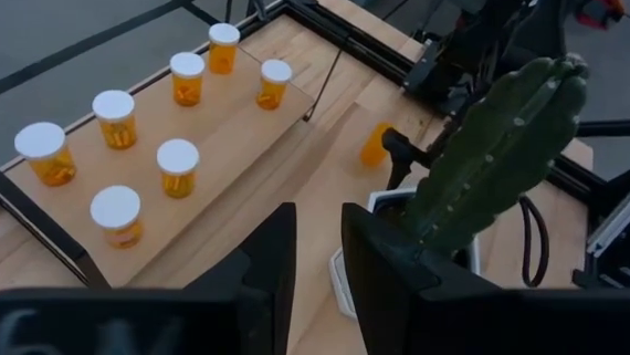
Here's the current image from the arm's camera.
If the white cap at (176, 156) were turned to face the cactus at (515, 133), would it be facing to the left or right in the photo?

Right

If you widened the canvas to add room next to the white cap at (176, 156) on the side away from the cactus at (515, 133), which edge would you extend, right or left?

Left

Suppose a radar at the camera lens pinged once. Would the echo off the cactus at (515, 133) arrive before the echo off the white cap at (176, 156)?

Yes

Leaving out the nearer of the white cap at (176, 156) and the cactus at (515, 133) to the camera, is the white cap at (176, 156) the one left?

Yes

